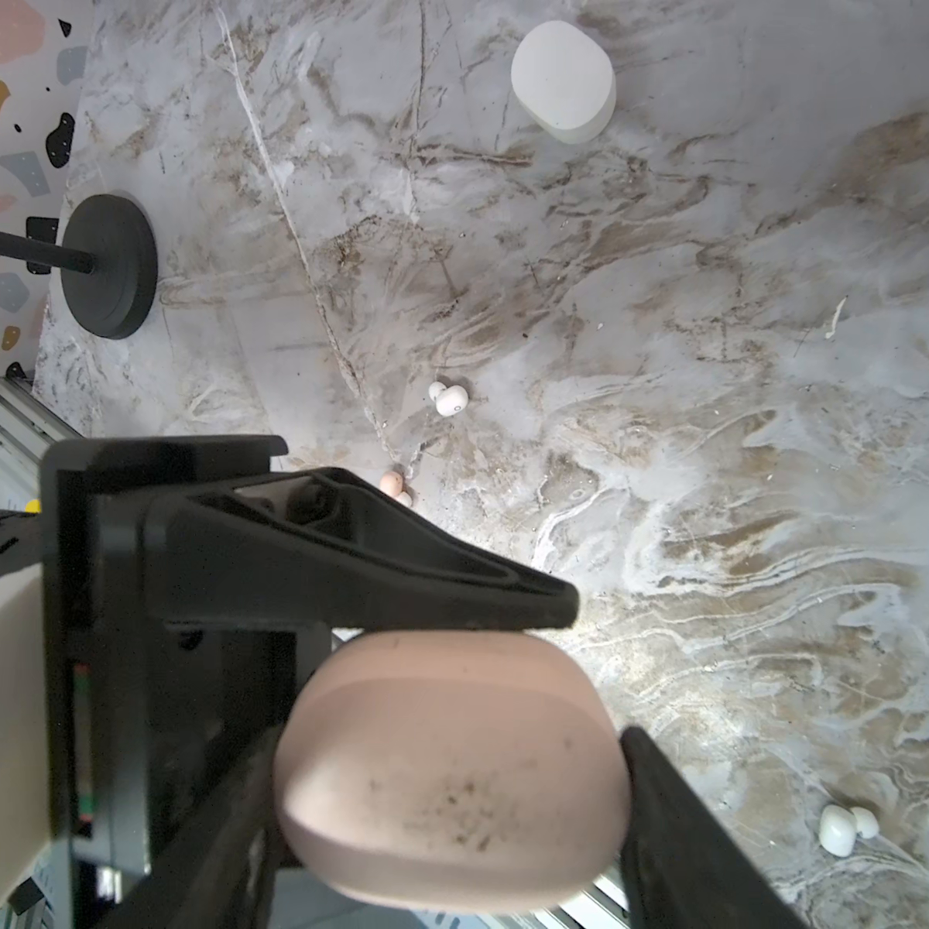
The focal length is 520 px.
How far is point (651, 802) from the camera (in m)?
0.079
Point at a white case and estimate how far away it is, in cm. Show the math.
Pixel: (563, 76)
Edges: (523, 39), (607, 123)
Size in pixels = √((607 - 523)² + (123 - 39)²) = 119 px
Physical size ≈ 6.3 cm
Distance from the camera = focal length × physical size / size in pixels = 520 × 6.3 / 119 = 27.5 cm
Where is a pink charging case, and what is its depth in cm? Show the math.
Pixel: (445, 803)
Edges: (275, 773), (628, 773)
Size in pixels = 628 - 275 = 353 px
Physical size ≈ 5.6 cm
Distance from the camera = focal length × physical size / size in pixels = 520 × 5.6 / 353 = 8.2 cm
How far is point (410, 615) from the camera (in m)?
0.095
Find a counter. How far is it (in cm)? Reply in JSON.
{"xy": [766, 322], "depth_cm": 26.2}
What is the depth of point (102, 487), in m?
0.101
